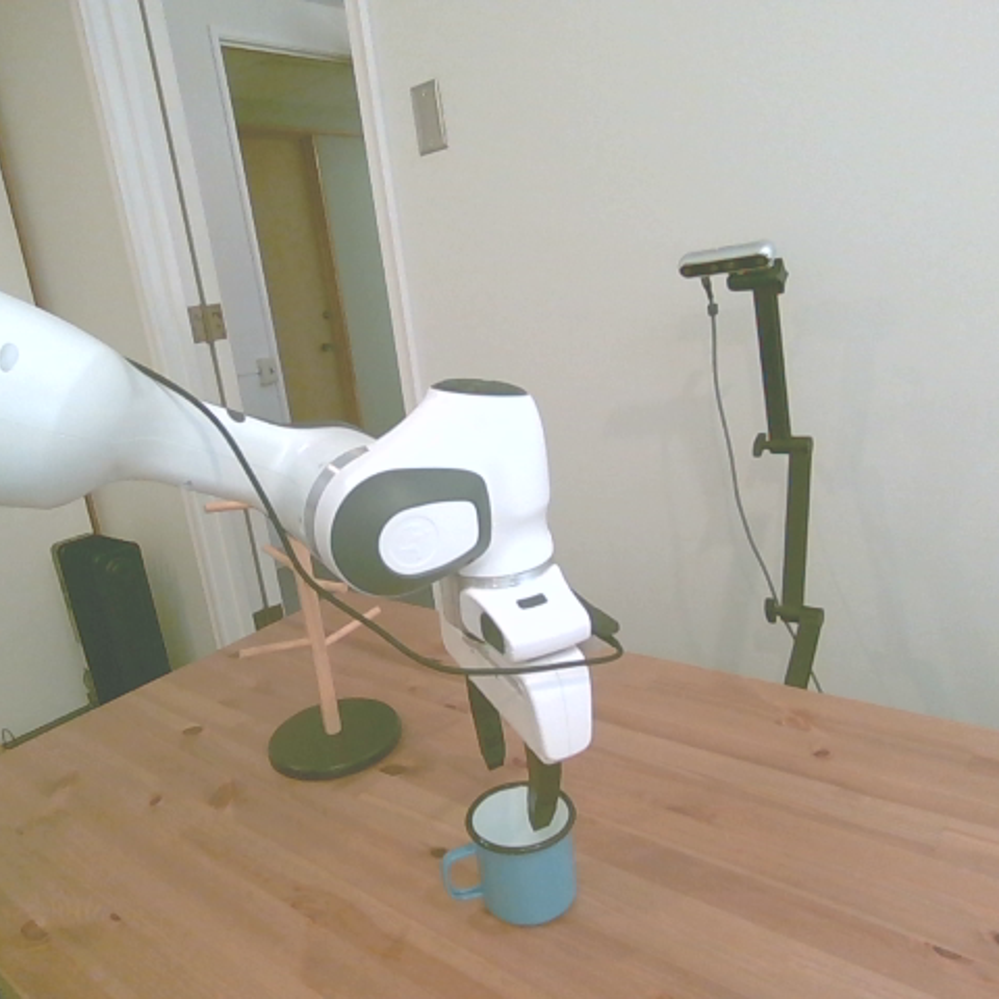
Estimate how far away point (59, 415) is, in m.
0.403
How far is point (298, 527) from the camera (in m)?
0.570
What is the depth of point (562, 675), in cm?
55.5
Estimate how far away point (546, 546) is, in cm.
59.3
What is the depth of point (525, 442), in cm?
55.7
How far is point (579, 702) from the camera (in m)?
0.560
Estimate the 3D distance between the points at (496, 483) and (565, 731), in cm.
17.4
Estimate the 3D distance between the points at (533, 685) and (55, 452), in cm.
32.0
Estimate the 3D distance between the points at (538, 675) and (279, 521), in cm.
21.7
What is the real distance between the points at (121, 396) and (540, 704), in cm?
32.0
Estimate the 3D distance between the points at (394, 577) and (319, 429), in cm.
15.7
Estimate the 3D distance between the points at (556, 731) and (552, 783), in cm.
9.1
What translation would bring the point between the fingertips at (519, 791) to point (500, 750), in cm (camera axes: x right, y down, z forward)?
-1.4, -2.5, 3.2
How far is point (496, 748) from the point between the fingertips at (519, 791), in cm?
4.4
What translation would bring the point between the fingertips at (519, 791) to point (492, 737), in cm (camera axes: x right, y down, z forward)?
-2.2, -3.8, 2.4
